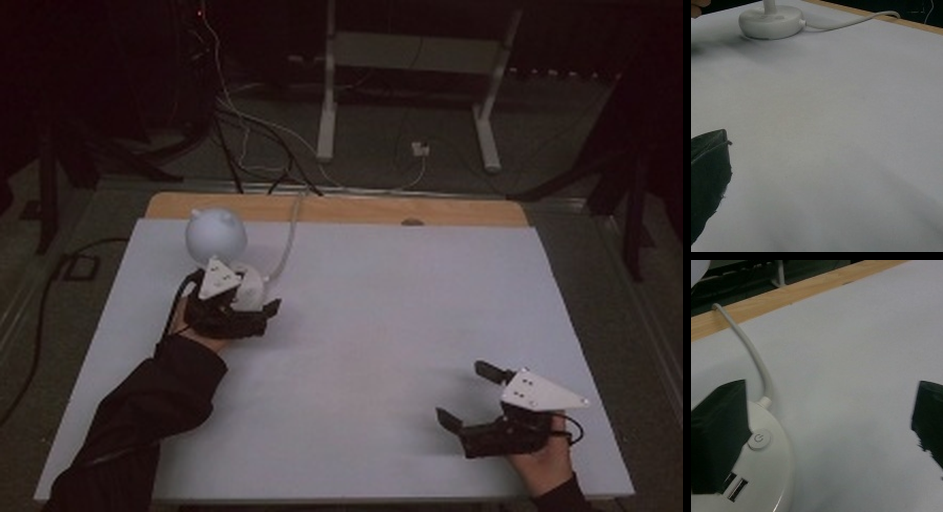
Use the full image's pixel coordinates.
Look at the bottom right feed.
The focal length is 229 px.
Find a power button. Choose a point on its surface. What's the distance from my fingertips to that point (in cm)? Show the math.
Where the fingertips would meet: pixel (829, 401), depth ≈ 11.4 cm
Power button: pixel (759, 440), depth ≈ 15.2 cm
Forward = object depth − fingertip depth = 15.2 − 11.4 = 3.8 cm
Right of the fingertips ≈ -4.3 cm
Down from the fingertips ≈ 2.9 cm
Distance = √(forward² + right² + down²) = √(3.8² + (-4.3)² + 2.9²) = 6.4 cm
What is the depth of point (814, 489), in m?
0.16
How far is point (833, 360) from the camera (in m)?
0.25
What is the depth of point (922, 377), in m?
0.23
